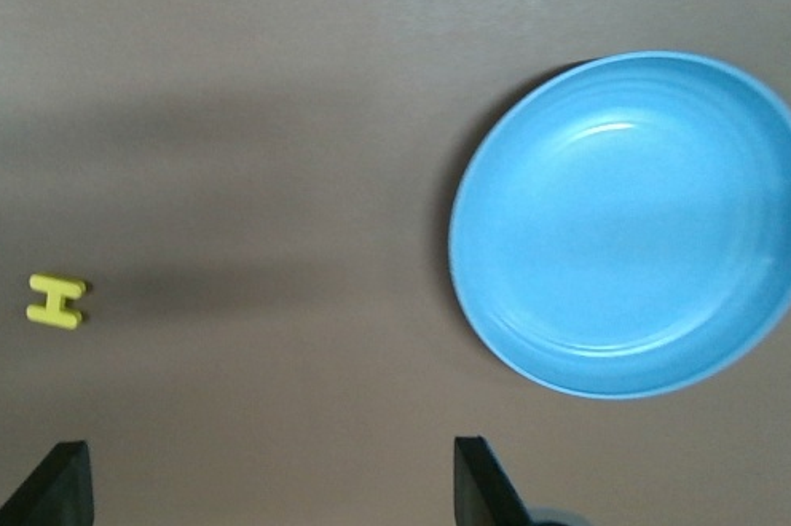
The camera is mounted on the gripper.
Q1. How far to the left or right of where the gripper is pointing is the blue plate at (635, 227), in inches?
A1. right by 7.8 in

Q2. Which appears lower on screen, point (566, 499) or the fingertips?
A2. point (566, 499)

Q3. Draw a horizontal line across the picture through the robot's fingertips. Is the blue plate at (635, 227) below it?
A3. no

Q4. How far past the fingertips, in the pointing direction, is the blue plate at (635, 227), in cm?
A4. 19.5 cm

